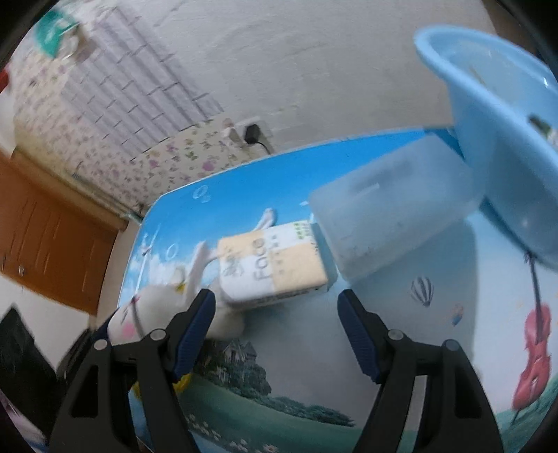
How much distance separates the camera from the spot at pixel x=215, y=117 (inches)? Maybe 25.5 in.
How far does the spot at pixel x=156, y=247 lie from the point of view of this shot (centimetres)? That's 24.9 cm.
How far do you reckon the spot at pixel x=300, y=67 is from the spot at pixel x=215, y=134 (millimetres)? approx 414 mm
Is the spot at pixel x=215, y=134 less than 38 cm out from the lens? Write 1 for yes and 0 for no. 0
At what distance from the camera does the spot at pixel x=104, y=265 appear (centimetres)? About 152.2 cm.
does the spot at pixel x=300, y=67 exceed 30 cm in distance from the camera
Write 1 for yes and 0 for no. 1
